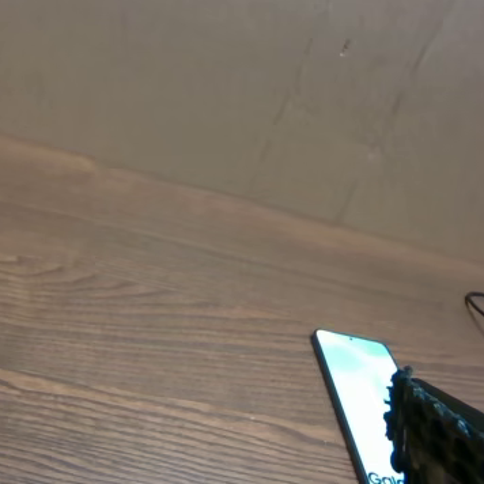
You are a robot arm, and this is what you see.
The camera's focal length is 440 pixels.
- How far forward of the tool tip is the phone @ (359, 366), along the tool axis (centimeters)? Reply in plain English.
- 22.3 centimetres along the approach axis.
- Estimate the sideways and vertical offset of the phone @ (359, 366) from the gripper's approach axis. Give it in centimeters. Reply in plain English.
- It's 15.2 centimetres right and 19.3 centimetres down.
